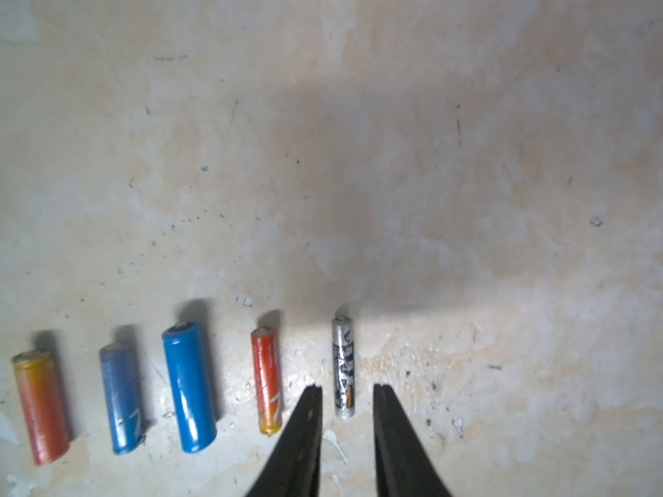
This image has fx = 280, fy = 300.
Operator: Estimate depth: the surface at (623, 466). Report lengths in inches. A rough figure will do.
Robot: Close to 6 inches.
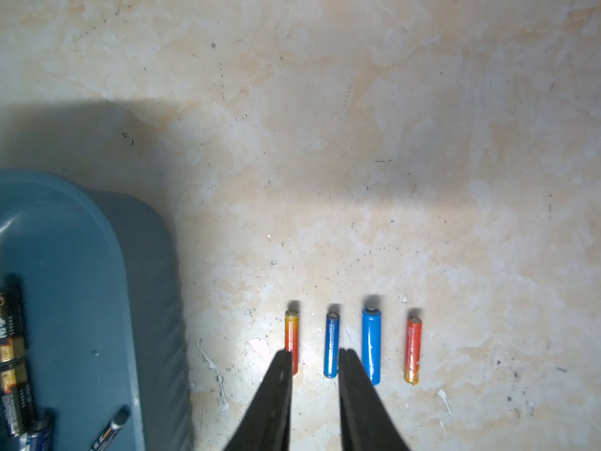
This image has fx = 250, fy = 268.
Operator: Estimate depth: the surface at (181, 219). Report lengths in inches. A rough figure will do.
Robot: Close to 7 inches.
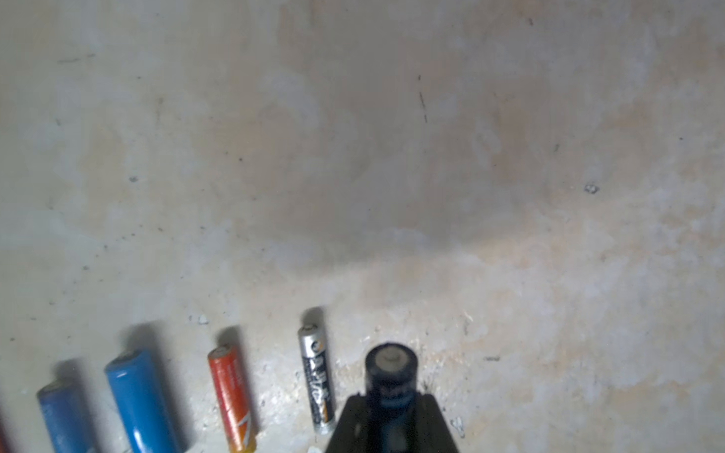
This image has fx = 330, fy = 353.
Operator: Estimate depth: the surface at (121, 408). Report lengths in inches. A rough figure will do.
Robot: Close to 5 inches.
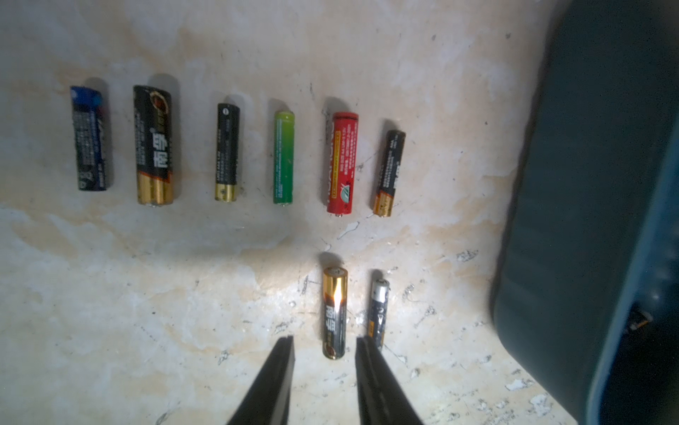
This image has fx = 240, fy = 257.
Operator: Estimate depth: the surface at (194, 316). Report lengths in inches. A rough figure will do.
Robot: Close to 5 inches.
